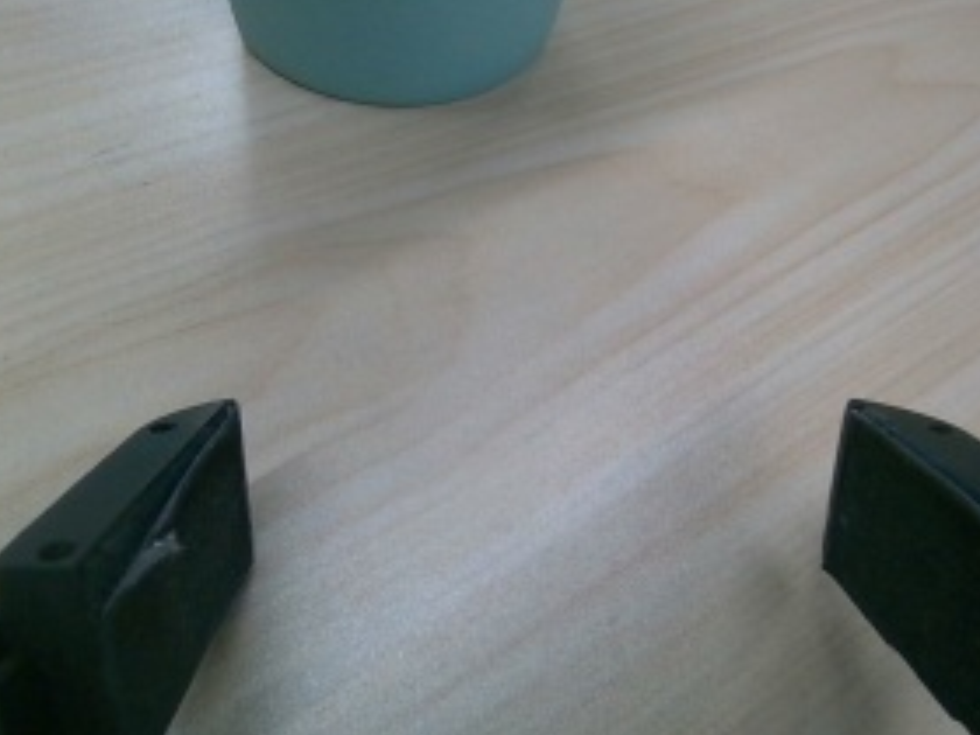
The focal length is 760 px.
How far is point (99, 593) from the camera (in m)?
0.062
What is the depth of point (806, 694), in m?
0.103
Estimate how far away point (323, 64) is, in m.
0.145
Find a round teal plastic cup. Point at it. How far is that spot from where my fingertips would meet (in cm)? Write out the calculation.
Where the fingertips would meet: pixel (530, 446), depth ≈ 11.4 cm
Round teal plastic cup: pixel (397, 40), depth ≈ 13.7 cm
Forward = object depth - fingertip depth = 13.7 - 11.4 = 2.3 cm
Right of the fingertips ≈ -2.2 cm
Down from the fingertips ≈ -7.2 cm
Straight-line distance = sqrt(forward^2 + right^2 + down^2) = sqrt(2.3^2 + (-2.2)^2 + (-7.2)^2) = 7.9 cm
